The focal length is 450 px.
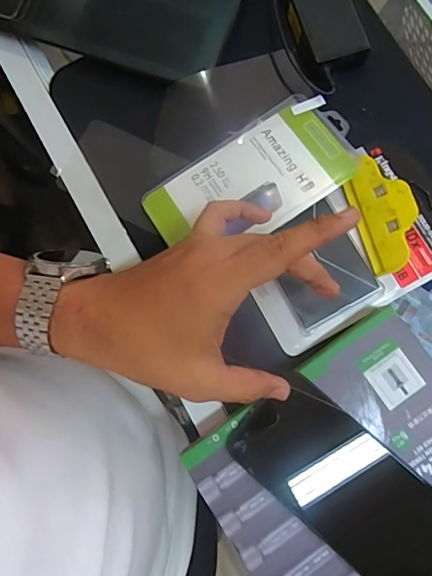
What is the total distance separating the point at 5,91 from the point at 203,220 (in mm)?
1049

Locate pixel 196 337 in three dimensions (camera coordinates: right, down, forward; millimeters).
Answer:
(-10, 27, 253)

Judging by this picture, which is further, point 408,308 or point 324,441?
point 324,441

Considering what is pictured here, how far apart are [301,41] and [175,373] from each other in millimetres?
306

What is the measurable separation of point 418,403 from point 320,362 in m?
0.08

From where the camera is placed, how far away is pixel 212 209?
301mm

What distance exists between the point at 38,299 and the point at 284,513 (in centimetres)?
21.8

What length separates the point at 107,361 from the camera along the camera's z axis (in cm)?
26.6

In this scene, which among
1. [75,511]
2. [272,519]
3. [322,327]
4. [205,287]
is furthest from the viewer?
[322,327]

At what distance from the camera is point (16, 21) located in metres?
0.38

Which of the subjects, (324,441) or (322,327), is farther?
(324,441)

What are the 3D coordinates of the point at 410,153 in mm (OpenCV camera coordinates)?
(169, -117, 378)

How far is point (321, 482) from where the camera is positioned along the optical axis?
56.53 inches

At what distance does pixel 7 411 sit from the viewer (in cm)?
27.1

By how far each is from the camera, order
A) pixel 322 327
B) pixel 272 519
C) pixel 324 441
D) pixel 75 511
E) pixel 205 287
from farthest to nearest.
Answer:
1. pixel 324 441
2. pixel 322 327
3. pixel 272 519
4. pixel 75 511
5. pixel 205 287

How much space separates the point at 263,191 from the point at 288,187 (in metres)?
0.02

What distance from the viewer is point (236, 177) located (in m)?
0.37

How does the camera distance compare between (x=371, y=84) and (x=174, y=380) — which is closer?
(x=174, y=380)

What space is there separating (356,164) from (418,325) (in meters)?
0.14

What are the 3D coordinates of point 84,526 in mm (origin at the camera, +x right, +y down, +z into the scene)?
(-74, 136, 268)

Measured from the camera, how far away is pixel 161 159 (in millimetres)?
379

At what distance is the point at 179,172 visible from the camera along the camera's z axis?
1.229 feet

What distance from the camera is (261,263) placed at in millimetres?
241
